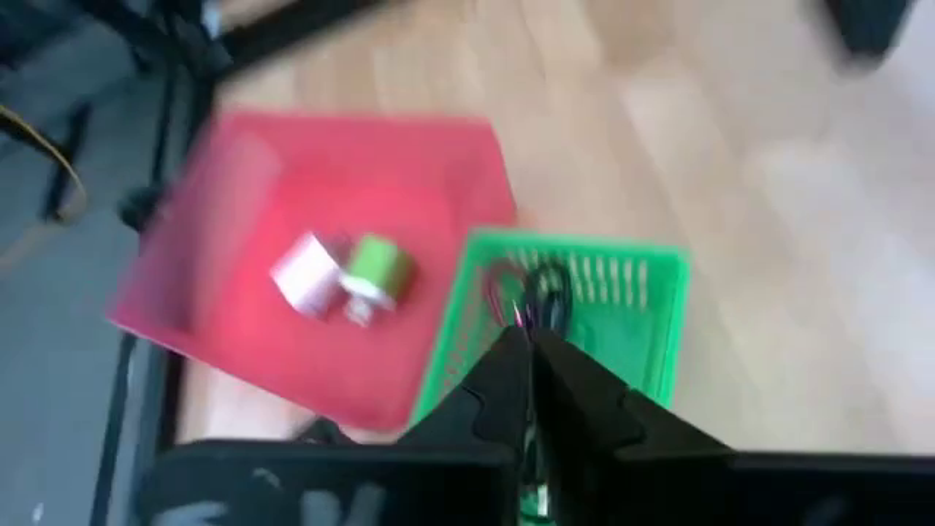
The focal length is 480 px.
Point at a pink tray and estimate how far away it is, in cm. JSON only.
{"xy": [332, 176], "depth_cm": 37.8}
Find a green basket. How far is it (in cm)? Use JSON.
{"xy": [628, 276], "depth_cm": 24.0}
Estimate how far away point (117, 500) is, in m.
0.310
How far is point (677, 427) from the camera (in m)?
0.062
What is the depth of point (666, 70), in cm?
31.0
